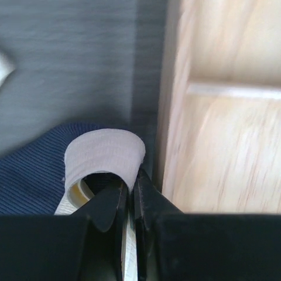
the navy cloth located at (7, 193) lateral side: Left
